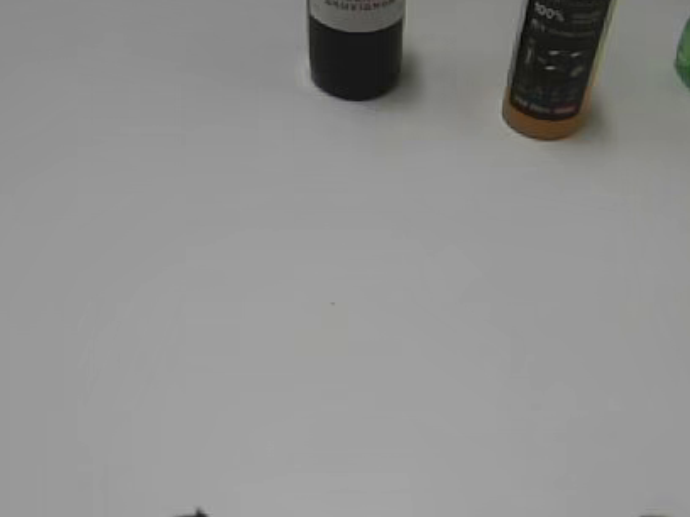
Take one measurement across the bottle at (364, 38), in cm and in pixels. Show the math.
Actual size: about 5.8 cm
Opposite edges: (310, 38), (401, 38)
Apparent size = 401 - 310 = 91 px
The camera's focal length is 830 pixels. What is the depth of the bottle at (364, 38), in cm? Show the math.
Distance = focal length * actual size / apparent size = 830 * 5.8 / 91 = 52.9 cm
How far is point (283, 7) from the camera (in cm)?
61.8
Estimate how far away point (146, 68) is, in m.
0.569
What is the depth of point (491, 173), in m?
0.508
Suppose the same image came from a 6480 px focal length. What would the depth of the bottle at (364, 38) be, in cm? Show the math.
Distance = focal length * actual size / apparent size = 6480 * 5.8 / 91 = 413.0 cm
